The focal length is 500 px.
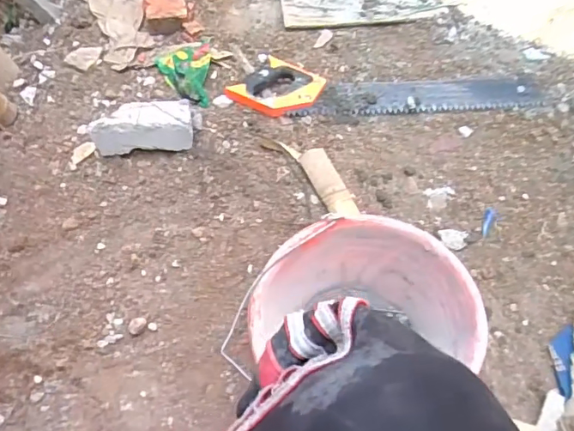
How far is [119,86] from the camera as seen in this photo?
856 mm

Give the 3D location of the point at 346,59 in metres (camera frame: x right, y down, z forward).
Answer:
(0.107, -0.281, 0.912)

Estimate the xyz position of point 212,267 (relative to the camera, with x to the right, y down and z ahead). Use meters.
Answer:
(-0.106, 0.074, 0.717)

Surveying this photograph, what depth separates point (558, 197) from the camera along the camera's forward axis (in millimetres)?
782

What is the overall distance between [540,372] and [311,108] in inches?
20.08

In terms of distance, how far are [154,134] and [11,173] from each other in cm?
22.7

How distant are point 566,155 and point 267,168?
1.601 ft

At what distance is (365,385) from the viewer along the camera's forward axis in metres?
0.194

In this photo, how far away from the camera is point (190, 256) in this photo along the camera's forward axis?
72.5cm

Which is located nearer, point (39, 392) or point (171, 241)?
point (39, 392)

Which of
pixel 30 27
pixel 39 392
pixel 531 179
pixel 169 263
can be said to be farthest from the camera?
pixel 30 27

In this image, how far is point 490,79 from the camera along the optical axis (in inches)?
34.80

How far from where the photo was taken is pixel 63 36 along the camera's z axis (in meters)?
0.917

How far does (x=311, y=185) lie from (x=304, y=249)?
0.216 meters

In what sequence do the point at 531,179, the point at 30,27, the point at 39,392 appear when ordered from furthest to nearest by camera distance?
1. the point at 30,27
2. the point at 531,179
3. the point at 39,392

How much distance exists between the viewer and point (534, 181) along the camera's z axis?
798 mm

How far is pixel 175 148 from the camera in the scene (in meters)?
0.786

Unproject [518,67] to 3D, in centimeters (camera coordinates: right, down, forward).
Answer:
(41.0, -26.2, 89.4)

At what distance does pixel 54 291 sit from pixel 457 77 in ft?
2.417

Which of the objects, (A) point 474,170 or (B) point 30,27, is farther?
(B) point 30,27

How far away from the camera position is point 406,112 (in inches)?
33.43

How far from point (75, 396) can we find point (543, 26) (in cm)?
99.5

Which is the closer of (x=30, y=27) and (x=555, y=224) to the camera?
(x=555, y=224)
